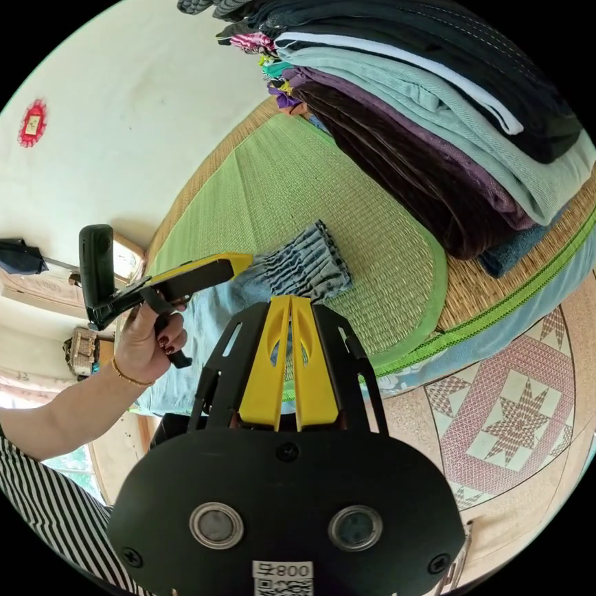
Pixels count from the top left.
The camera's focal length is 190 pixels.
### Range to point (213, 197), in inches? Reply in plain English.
The camera sees point (213, 197) at a depth of 16.7 inches.

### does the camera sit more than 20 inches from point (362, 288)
No.

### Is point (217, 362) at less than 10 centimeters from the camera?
Yes.

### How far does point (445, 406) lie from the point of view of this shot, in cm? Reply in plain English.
The z-distance from the camera to point (445, 406) is 40.7 centimeters.

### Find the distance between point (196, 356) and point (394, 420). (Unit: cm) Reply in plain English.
The straight-line distance between point (196, 356) and point (394, 420) is 58.3 centimeters.

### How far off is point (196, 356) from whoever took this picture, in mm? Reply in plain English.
Relative to the camera, point (196, 356) sits at a depth of 294 millimeters.

